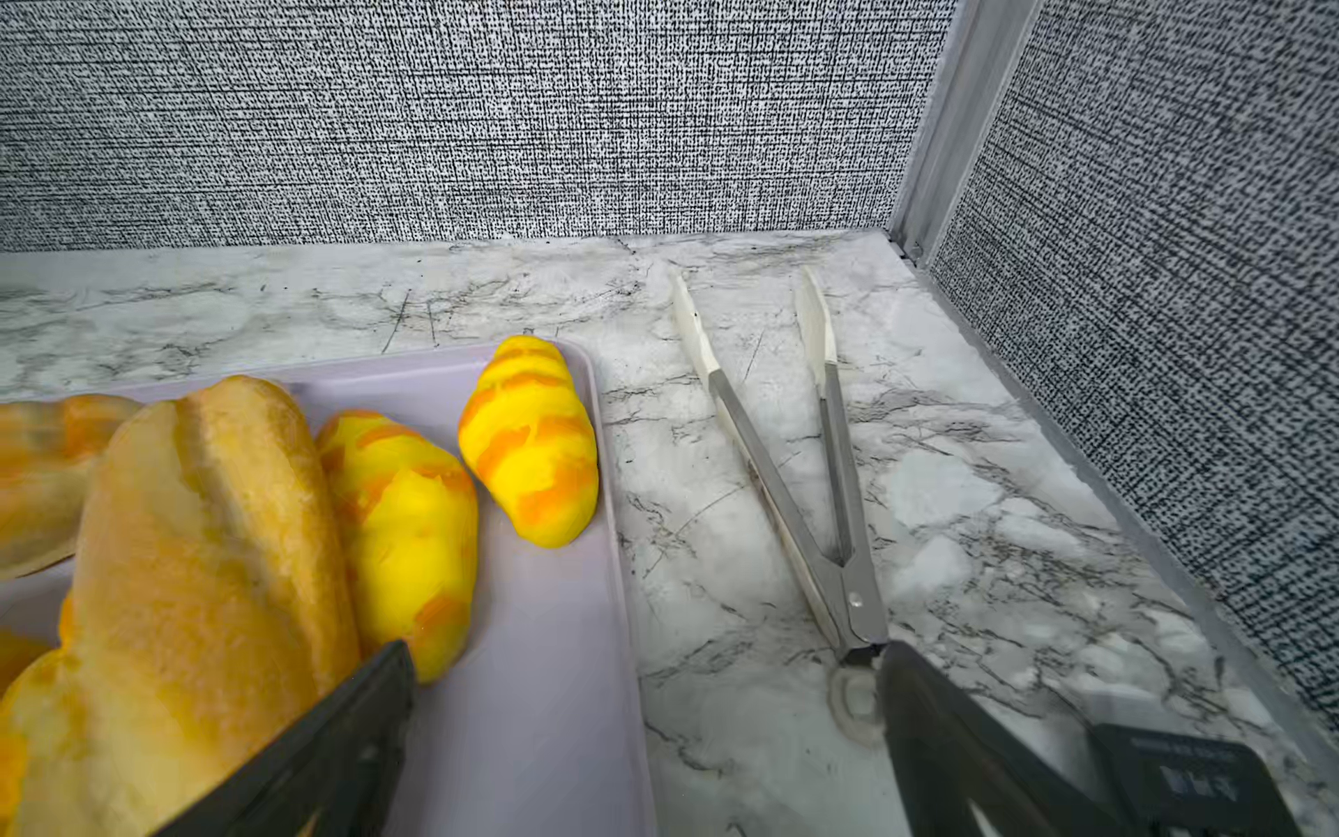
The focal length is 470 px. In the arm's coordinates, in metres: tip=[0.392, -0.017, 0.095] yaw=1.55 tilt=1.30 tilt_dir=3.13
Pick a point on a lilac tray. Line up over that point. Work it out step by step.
Lilac tray: pixel (551, 689)
Going straight down, the gripper lands at: (648, 774)
Offset right in the image ≈ -0.035 m
Offset up in the image ≈ 0.024 m
Image right, in the arm's axes = (cos(yaw), sin(yaw)) = (cos(1.55), sin(1.55)) = (0.021, 1.000)
Image up, in the arm's axes = (-sin(yaw), cos(yaw)) = (-1.000, 0.021)
Move = offset right × image right + offset up × image up = -0.035 × (0.021, 1.000) + 0.024 × (-1.000, 0.021) = (-0.025, -0.034) m
Target = tip + move = (0.392, -0.017) + (-0.025, -0.034) = (0.367, -0.051) m
Distance to move = √((-0.025)² + (-0.034)²) = 0.042 m
Lined up to begin with (within 0.02 m)? 0.042 ≥ 0.02, so no
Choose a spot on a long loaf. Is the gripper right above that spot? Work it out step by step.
Long loaf: pixel (210, 552)
Going straight down, the gripper lands at: (648, 774)
Offset right in the image ≈ -0.123 m
Offset up in the image ≈ 0.035 m
Image right, in the arm's axes = (cos(yaw), sin(yaw)) = (cos(1.55), sin(1.55)) = (0.021, 1.000)
Image up, in the arm's axes = (-sin(yaw), cos(yaw)) = (-1.000, 0.021)
Move = offset right × image right + offset up × image up = -0.123 × (0.021, 1.000) + 0.035 × (-1.000, 0.021) = (-0.038, -0.122) m
Target = tip + move = (0.392, -0.017) + (-0.038, -0.122) = (0.354, -0.139) m
Distance to move = √((-0.038)² + (-0.122)²) = 0.128 m
Lined up (within 0.02 m)? 0.128 ≥ 0.02, so no
